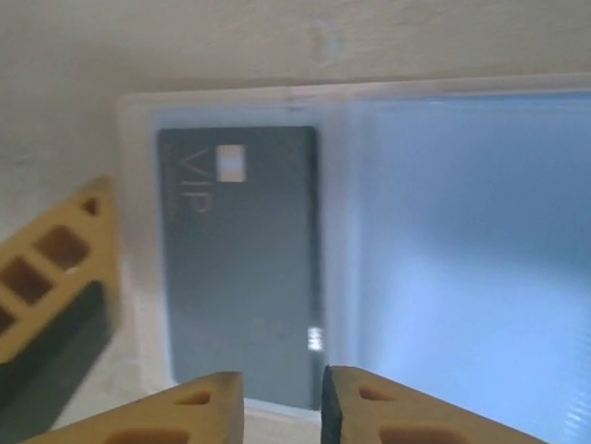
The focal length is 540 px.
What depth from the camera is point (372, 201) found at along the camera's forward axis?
147 millimetres

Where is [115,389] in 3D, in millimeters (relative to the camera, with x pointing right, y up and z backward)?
(-69, -64, -207)

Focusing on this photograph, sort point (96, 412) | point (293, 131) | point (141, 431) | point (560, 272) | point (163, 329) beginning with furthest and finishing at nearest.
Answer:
1. point (96, 412)
2. point (163, 329)
3. point (293, 131)
4. point (560, 272)
5. point (141, 431)

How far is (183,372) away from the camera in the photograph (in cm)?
18.9

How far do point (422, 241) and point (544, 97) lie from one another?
0.152 feet

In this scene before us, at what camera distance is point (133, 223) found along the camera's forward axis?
187 millimetres

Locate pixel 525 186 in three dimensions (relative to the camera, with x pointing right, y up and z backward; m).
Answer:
(0.056, 0.009, -0.131)

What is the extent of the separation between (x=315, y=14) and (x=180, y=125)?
0.06 metres

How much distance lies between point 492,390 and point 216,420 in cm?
9.7

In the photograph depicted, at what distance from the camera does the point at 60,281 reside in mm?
113

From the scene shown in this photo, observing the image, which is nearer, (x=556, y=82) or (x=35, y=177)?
(x=556, y=82)

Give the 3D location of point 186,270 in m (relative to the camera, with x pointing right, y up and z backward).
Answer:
(-0.037, -0.016, -0.179)

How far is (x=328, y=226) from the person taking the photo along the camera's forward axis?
6.04 inches

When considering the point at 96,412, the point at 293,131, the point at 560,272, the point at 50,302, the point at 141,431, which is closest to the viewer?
the point at 141,431

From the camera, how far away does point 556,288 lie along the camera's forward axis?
13.3cm

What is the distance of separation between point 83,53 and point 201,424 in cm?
15.2

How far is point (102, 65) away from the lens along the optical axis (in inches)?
7.07

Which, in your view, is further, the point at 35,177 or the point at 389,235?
the point at 35,177

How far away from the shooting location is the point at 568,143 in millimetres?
126

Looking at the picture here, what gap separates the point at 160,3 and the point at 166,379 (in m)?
0.13

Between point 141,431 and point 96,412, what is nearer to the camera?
point 141,431

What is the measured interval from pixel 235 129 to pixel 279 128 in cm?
1.5

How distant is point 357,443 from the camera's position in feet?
0.22
